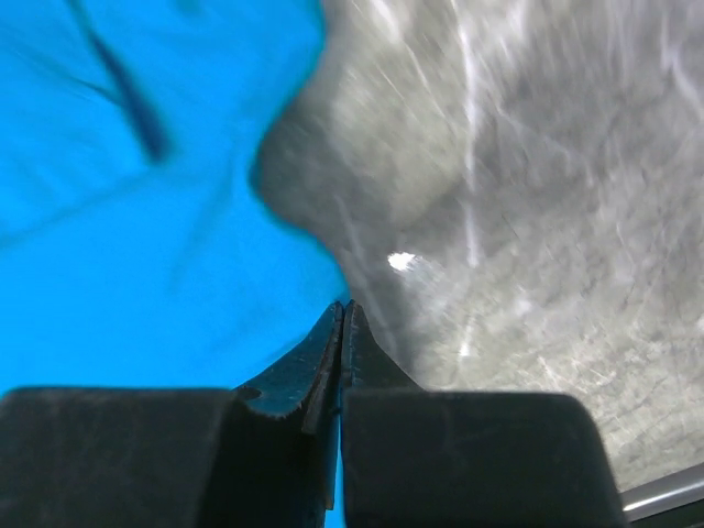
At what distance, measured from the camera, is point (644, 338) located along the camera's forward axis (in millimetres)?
164

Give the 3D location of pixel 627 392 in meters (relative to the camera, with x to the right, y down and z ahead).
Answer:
(0.110, 0.054, 0.177)

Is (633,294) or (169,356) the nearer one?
(633,294)

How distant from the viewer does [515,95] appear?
13.5 centimetres

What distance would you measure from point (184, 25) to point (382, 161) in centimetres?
7.7

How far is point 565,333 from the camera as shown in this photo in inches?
6.67

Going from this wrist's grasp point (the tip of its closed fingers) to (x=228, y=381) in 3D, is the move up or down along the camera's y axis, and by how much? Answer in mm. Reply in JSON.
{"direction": "down", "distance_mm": 42}

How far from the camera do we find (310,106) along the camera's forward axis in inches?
5.82

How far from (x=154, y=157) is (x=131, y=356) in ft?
0.372

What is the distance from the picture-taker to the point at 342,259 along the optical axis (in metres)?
0.172

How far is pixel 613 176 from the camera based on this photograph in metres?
0.140

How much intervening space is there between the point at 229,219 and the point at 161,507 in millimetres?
155

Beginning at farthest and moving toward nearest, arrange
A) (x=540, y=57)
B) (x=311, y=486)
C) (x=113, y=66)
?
(x=113, y=66)
(x=540, y=57)
(x=311, y=486)

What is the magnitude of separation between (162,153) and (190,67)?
0.034 meters

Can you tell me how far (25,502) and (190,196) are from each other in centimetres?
15.3

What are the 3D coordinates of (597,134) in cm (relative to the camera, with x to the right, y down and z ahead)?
(7.5, -4.0, 13.5)

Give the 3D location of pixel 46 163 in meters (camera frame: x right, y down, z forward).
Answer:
(-0.126, -0.040, 0.172)

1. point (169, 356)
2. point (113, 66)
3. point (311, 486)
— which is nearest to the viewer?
point (311, 486)

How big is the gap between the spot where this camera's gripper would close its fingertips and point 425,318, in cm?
4.3

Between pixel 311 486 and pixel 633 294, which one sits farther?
pixel 633 294

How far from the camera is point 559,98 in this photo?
0.435 ft

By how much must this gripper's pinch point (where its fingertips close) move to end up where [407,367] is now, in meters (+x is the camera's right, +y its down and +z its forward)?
(0.026, 0.029, 0.043)

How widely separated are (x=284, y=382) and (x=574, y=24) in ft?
0.413

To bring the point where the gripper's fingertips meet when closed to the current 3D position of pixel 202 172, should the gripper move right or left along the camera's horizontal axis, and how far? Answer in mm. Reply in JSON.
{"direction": "left", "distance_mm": 55}

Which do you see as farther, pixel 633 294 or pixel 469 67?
pixel 633 294

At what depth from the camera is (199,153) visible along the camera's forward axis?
0.160 metres

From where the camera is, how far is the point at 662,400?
6.91 inches
